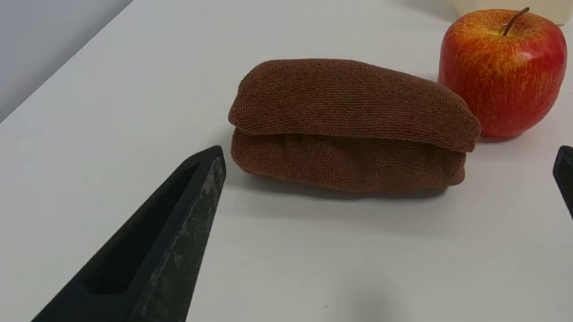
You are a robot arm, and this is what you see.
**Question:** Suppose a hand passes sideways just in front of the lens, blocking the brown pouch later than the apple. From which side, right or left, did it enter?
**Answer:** right

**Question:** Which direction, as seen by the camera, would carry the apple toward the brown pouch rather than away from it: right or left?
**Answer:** left

